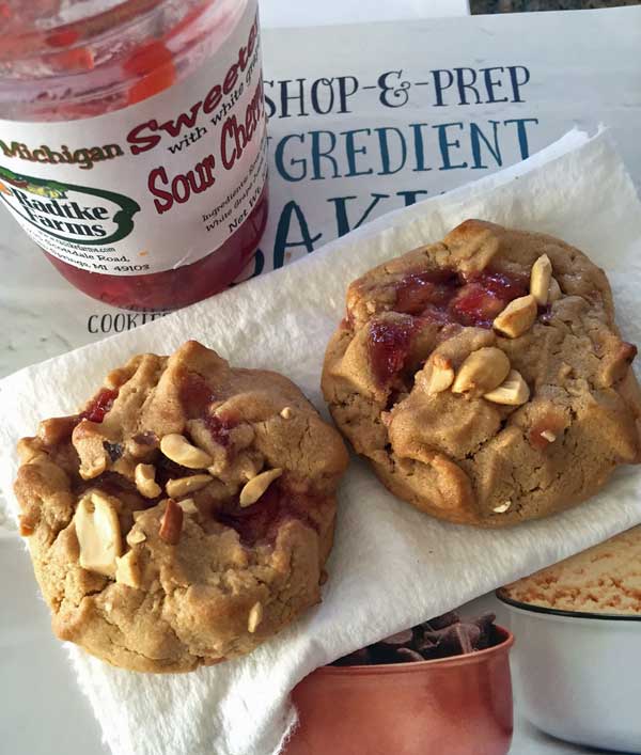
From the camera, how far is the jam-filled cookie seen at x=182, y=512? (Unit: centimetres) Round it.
27 centimetres

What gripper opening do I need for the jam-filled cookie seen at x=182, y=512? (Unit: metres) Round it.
0.07 metres

